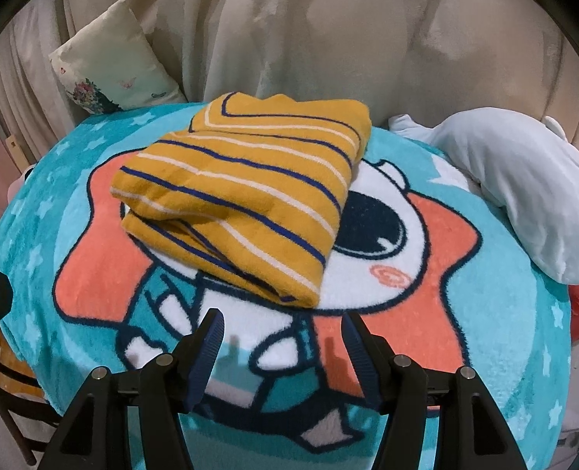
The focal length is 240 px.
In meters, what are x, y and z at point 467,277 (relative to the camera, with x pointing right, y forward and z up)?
(0.189, 0.198, -0.041)

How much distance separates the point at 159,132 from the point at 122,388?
1.280ft

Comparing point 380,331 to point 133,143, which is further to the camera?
point 133,143

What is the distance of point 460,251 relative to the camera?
0.711ft

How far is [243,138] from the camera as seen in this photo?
19.9 cm

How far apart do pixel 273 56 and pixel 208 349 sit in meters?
0.43

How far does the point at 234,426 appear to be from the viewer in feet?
0.41

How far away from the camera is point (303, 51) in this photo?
1.009ft

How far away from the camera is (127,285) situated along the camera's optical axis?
7.15 inches

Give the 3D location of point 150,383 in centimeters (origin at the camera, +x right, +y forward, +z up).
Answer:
(-4.5, 5.7, -4.8)

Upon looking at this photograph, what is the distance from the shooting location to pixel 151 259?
199 mm

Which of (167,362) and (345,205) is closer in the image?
(167,362)

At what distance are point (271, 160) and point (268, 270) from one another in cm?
8.3

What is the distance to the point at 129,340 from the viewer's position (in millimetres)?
153

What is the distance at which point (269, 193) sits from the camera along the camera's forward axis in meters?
0.17

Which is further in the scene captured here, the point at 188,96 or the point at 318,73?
the point at 188,96

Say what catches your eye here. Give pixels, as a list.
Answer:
- pale blue plush pillow (518, 200)

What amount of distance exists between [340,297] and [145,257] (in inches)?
7.21
